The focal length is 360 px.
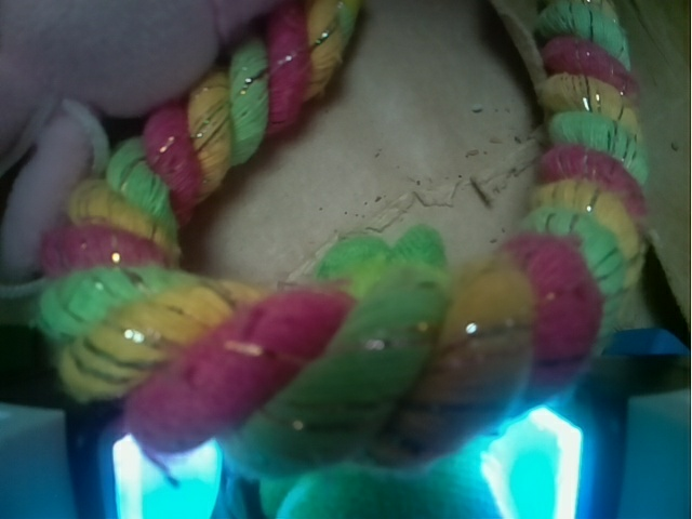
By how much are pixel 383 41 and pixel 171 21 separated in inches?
2.08

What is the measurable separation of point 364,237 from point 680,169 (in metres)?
0.087

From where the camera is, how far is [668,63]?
8.5 cm

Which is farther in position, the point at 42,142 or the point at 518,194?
the point at 518,194

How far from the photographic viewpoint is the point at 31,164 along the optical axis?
0.061 m

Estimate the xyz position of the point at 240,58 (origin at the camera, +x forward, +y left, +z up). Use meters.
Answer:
(0.067, 0.017, 0.039)

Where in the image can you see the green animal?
(381, 252)

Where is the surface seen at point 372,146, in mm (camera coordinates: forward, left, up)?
(84, -10, 28)

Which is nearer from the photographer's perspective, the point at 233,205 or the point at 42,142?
the point at 42,142

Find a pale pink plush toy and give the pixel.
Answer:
[109, 55]

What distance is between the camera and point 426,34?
0.289ft

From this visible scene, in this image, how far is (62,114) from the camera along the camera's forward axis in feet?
0.195

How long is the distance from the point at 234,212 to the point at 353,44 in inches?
2.02

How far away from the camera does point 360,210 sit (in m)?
0.082

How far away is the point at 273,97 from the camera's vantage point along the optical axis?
7.1 cm

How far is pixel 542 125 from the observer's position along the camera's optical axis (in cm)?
8.7

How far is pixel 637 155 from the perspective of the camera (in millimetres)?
68
